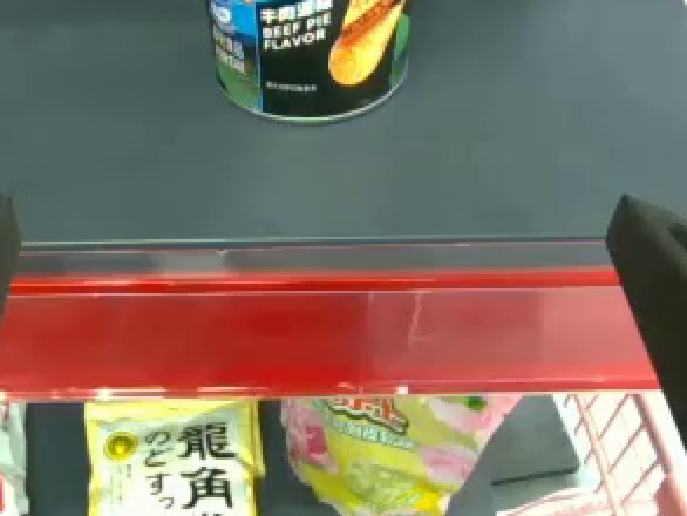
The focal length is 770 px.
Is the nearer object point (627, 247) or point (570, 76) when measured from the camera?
point (627, 247)

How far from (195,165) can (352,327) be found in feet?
0.224

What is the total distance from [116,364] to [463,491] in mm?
451

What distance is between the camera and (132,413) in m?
0.592

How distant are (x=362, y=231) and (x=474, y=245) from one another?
0.029 meters

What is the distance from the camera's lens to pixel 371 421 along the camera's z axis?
50.0cm

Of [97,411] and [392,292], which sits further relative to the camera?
[97,411]

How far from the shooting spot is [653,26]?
0.281 m

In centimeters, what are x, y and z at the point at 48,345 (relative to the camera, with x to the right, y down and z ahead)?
(-7.9, 2.4, 19.9)

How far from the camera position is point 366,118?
0.789 feet

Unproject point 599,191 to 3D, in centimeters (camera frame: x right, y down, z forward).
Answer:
(7.0, -1.9, 22.2)

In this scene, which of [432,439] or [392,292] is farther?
[432,439]

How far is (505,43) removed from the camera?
270 millimetres

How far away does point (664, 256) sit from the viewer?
0.113 metres

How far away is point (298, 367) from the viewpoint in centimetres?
20.8

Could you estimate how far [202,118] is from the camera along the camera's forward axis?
0.239 meters

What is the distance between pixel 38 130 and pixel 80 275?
0.063 meters
